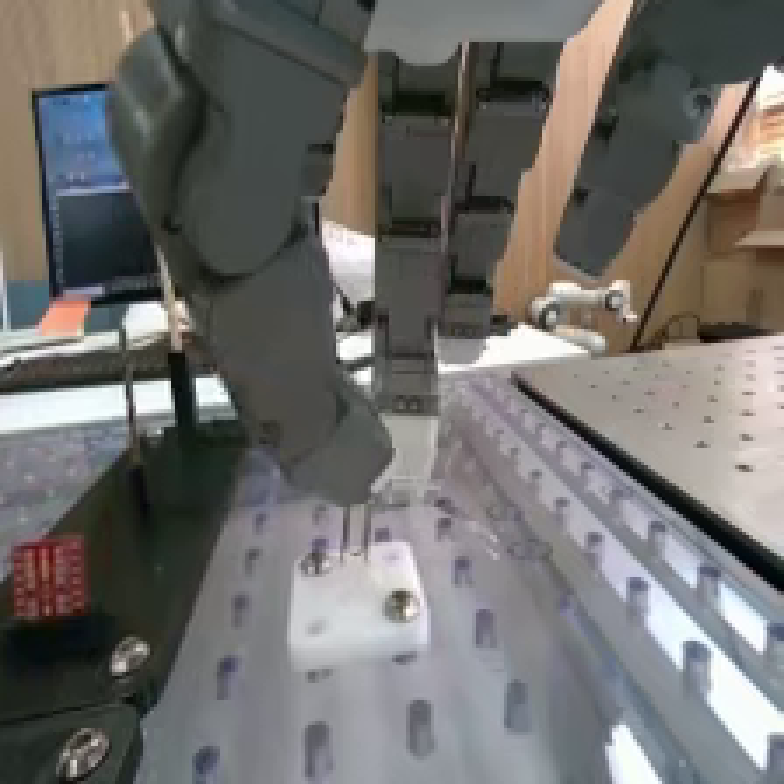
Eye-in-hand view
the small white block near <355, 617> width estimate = 4cm
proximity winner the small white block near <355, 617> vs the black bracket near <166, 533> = the small white block
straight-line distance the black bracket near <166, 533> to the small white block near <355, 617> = 9cm
